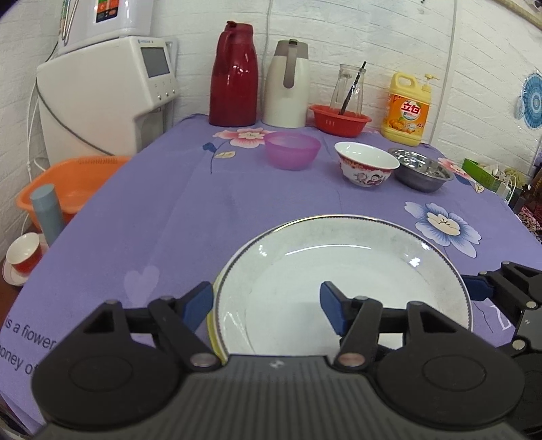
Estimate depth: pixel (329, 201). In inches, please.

13.5 inches

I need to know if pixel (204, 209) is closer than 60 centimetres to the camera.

yep

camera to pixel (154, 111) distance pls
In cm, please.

60.6 centimetres

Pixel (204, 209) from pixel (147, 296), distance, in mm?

137 millimetres

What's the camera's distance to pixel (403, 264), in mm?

187 millimetres

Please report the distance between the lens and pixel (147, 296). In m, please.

0.185 metres

